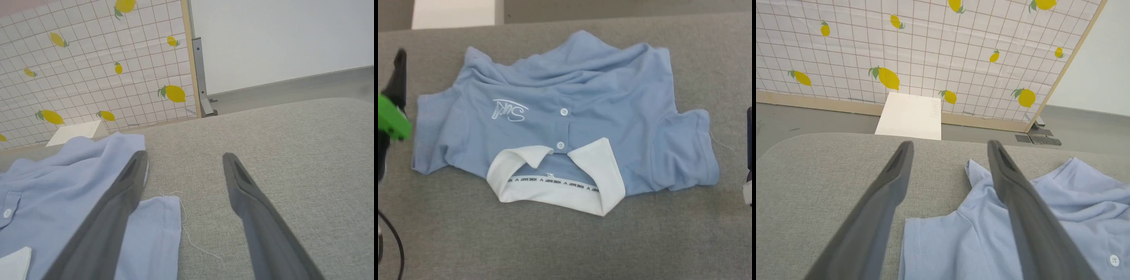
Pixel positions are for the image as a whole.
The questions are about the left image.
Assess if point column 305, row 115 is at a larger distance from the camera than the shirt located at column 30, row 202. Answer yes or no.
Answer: yes
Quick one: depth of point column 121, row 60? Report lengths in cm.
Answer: Looks like 68.3 centimetres.
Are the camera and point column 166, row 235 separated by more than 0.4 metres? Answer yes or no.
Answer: no
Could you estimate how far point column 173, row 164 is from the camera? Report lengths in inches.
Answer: I'd say 10.8 inches.
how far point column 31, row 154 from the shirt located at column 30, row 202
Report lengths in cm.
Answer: I get 14.4 centimetres.
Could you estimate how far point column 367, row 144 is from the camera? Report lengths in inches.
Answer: Estimated at 10.3 inches.
